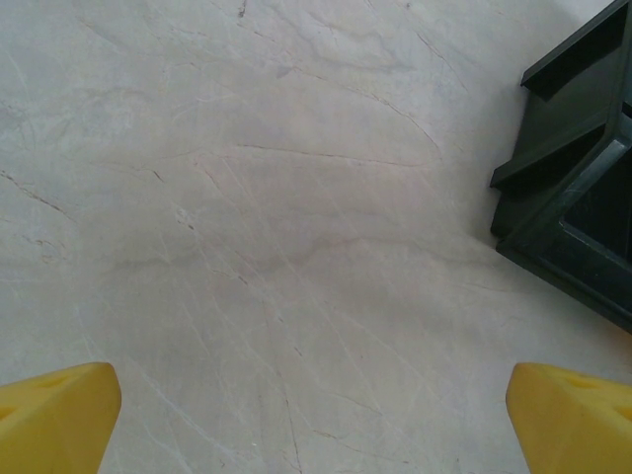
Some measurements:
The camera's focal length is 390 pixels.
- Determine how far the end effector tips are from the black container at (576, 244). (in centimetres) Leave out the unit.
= 15.0
